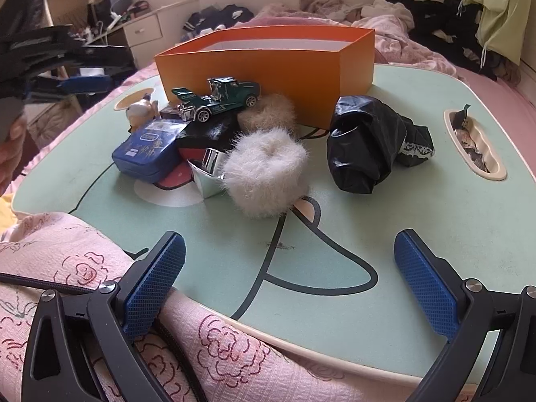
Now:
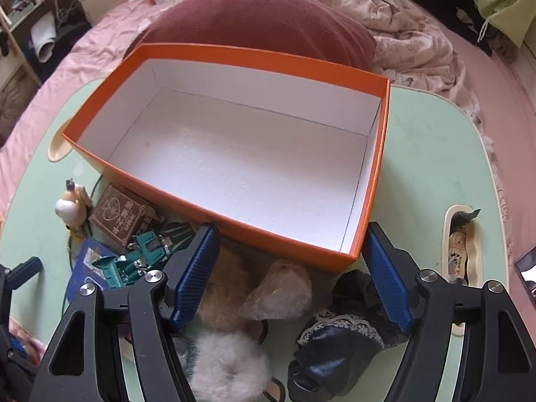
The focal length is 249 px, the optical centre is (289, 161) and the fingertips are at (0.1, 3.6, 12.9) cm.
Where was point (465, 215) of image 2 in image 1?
[460, 113]
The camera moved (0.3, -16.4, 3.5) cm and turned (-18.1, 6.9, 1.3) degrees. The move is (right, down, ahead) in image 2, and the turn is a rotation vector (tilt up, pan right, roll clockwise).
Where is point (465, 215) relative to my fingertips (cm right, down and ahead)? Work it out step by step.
In image 1: (460, 113)
Lens distortion: too large to triangulate
Depth ≈ 16.5 cm
Right of the camera ≈ 14.6 cm
Down from the camera ≈ 4.5 cm
From the fingertips = (right, down, depth) - fingertips = (14.6, 4.5, 16.5) - (0.1, 3.6, 12.9) = (14.5, 0.9, 3.6) cm
Between the fingers? no
